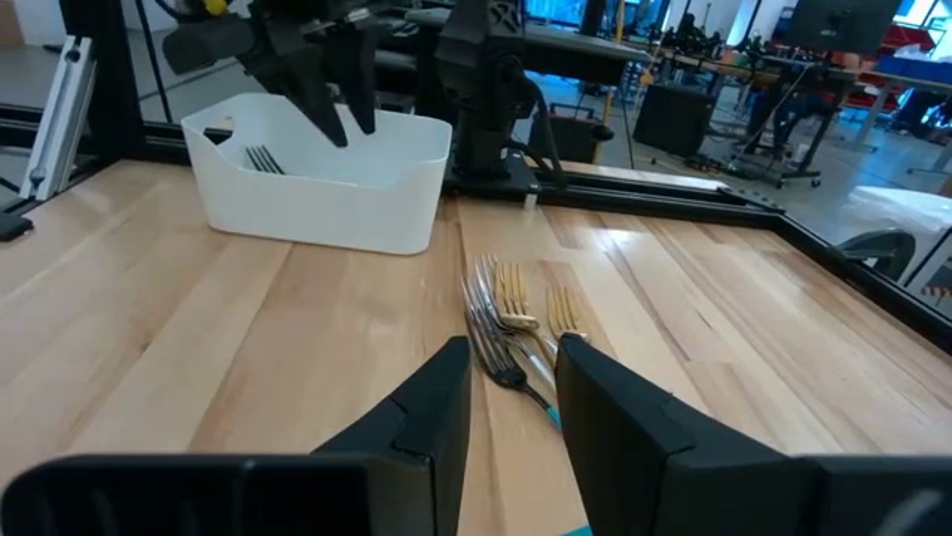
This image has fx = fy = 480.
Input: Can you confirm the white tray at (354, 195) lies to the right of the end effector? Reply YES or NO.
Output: NO.
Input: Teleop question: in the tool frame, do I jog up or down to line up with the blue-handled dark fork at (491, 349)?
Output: Down.
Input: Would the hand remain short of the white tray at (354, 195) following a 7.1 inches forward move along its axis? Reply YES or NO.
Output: YES.
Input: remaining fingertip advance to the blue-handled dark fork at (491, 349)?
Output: Approximately 16.7 centimeters.
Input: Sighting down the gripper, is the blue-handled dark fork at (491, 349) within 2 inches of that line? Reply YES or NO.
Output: NO.
